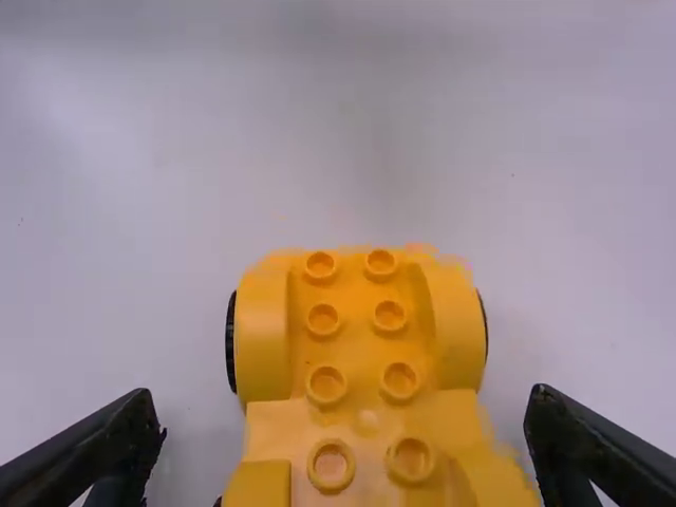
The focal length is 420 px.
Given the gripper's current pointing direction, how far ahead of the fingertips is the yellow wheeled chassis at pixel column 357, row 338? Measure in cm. 1.1 centimetres
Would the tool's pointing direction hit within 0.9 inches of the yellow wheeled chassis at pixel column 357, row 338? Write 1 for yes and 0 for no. 1
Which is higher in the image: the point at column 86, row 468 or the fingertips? the fingertips
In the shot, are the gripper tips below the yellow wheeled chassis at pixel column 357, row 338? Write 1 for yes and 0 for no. 1
